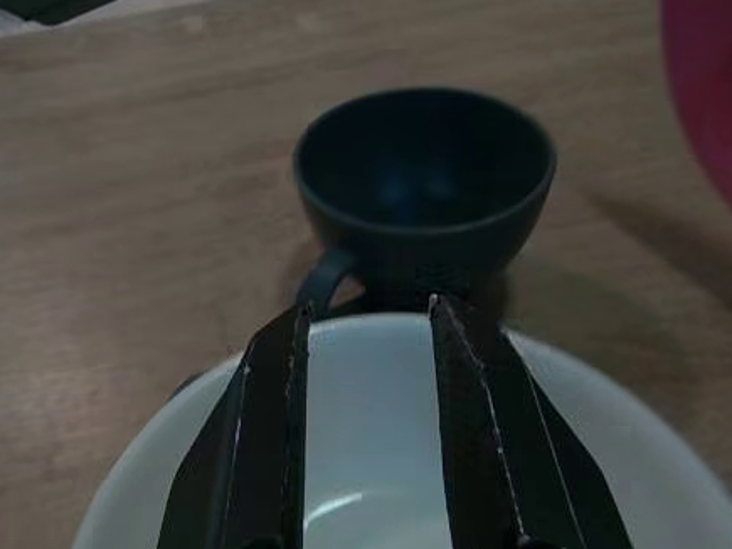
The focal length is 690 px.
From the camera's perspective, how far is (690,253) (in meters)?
0.293

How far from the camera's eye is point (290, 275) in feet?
0.963

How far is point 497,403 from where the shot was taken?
0.265 ft

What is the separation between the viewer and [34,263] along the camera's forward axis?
30.6 centimetres

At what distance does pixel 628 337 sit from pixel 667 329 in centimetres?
1.6

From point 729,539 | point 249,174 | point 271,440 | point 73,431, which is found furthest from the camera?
point 249,174

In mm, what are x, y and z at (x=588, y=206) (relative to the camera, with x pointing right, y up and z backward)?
(100, 31, -317)

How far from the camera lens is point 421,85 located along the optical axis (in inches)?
16.25

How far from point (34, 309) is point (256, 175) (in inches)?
4.95

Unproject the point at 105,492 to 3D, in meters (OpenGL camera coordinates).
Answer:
(-0.072, -0.060, -0.187)

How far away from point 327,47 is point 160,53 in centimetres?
11.8

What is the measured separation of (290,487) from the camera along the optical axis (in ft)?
0.233

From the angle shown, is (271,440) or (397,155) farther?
(397,155)

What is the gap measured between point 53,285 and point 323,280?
13.7 cm

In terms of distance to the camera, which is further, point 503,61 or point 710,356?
point 503,61

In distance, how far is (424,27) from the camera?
472 millimetres

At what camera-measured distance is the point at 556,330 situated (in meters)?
0.267

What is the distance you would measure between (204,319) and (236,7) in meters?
0.331

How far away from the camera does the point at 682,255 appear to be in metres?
0.293

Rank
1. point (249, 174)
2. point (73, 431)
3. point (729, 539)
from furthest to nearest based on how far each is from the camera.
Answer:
point (249, 174), point (73, 431), point (729, 539)

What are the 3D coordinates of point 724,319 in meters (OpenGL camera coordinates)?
(0.133, -0.016, -0.267)

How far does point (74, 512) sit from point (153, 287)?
10.3cm

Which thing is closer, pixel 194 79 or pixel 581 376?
pixel 581 376
